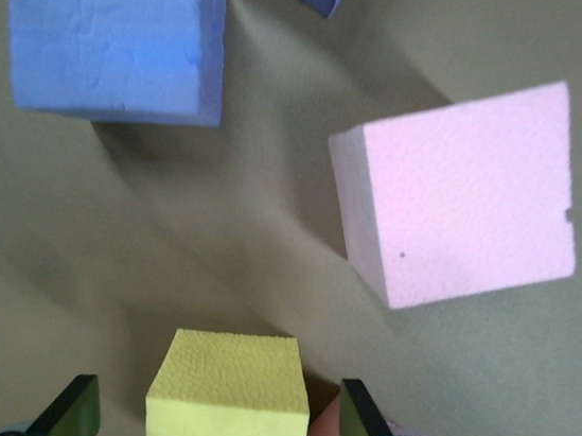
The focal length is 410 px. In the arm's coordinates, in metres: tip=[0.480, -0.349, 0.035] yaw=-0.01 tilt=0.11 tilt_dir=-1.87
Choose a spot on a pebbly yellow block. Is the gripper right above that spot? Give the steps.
Pebbly yellow block: at (227, 406)
Spot straight below the gripper: (220, 399)
Error right in the image ~ 0.004 m
Error up in the image ~ 0.006 m
Image right, in the arm's axes = (cos(yaw), sin(yaw)) = (cos(-0.01), sin(-0.01)) = (1.000, -0.010)
Image up, in the arm's axes = (-sin(yaw), cos(yaw)) = (0.010, 1.000)
Move = error right * image right + error up * image up = 0.004 * (1.000, -0.010) + 0.006 * (0.010, 1.000) = (0.004, 0.006) m
Goal = tip + move = (0.480, -0.349) + (0.004, 0.006) = (0.484, -0.343) m
Length of the move = sqrt(0.004**2 + 0.006**2) = 0.007 m
Lined up (within 0.02 m)? 0.007 < 0.02, so yes
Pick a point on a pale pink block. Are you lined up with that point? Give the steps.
Pale pink block: at (456, 202)
Spot straight below the gripper: (220, 399)
Error right in the image ~ 0.077 m
Error up in the image ~ 0.080 m
Image right, in the arm's axes = (cos(yaw), sin(yaw)) = (cos(-0.01), sin(-0.01)) = (1.000, -0.010)
Image up, in the arm's axes = (-sin(yaw), cos(yaw)) = (0.010, 1.000)
Move = error right * image right + error up * image up = 0.077 * (1.000, -0.010) + 0.080 * (0.010, 1.000) = (0.078, 0.079) m
Goal = tip + move = (0.480, -0.349) + (0.078, 0.079) = (0.558, -0.270) m
Length of the move = sqrt(0.078**2 + 0.079**2) = 0.111 m
Lined up (within 0.02 m)? 0.111 >= 0.02, so no
